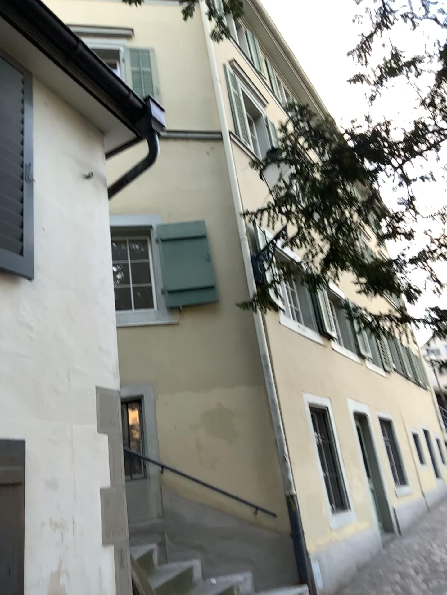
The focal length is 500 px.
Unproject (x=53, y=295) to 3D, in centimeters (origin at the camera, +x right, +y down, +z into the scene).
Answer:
(-108, 0, 315)

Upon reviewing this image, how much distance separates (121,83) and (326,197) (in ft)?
6.78

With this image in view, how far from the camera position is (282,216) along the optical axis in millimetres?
3023

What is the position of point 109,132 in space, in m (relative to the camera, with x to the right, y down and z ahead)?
(-0.98, -1.40, 4.27)

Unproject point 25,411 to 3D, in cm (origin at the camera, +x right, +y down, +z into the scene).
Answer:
(-107, 62, 268)

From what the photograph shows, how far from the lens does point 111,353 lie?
344 centimetres

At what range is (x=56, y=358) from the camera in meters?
3.00

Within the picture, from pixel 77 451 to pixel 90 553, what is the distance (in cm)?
56

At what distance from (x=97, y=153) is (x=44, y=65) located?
779 millimetres

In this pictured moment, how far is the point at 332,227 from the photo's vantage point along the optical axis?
3.10 meters

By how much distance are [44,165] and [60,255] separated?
2.20 feet

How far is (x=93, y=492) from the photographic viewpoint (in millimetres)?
2939

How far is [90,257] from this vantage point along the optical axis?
3.62 m

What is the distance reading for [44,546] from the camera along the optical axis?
2520 millimetres

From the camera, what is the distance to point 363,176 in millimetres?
3152

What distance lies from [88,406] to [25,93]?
2174mm

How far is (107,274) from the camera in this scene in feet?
12.1
